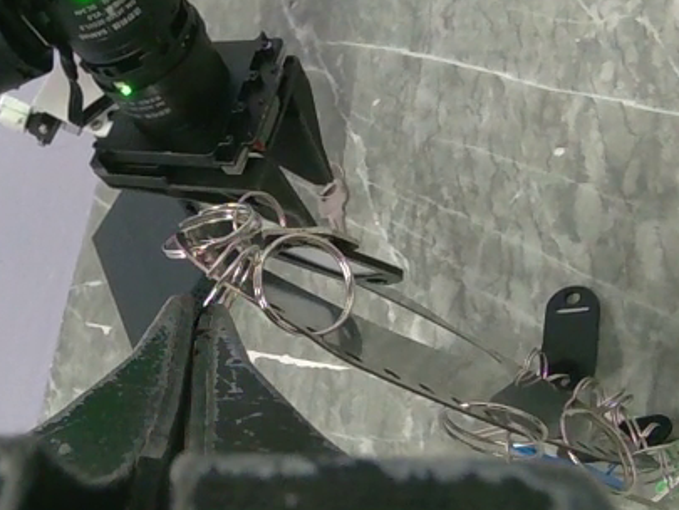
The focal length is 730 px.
Say the depth of the surface at (x=373, y=113). Give it in centimetres.
Answer: 44.8
the surface at (x=168, y=361) further from lens than the surface at (x=242, y=430)
Return a boolean.
Answer: true
How far into the scene is the surface at (x=196, y=190), counting from the camera (centimetres)?
Answer: 37.4
is the surface at (x=309, y=32) closer than 30 centimetres to the camera
Return a boolean.
Answer: false
How far is the surface at (x=228, y=192) away from the surface at (x=309, y=32) (centimetres)?
Answer: 20.3
